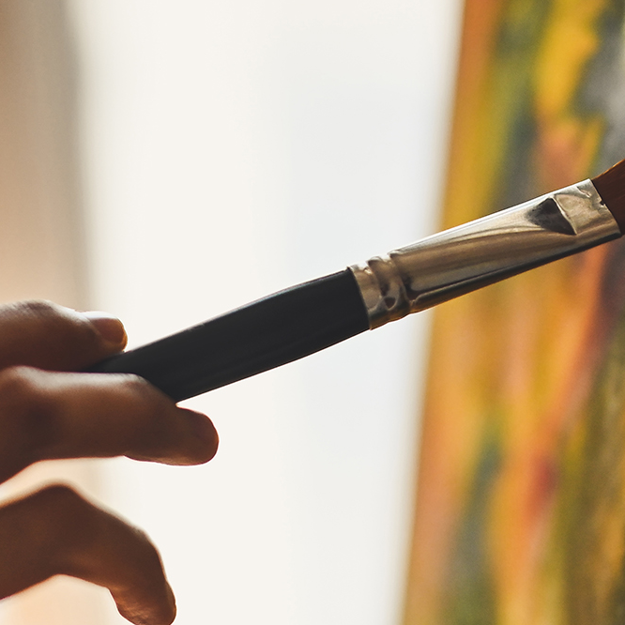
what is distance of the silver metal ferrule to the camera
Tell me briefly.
About 9.1 inches from the camera.
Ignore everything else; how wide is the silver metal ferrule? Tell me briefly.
About 0.4 inches, judging by the image.
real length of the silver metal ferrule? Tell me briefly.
I'd put the silver metal ferrule at 1.8 inches.
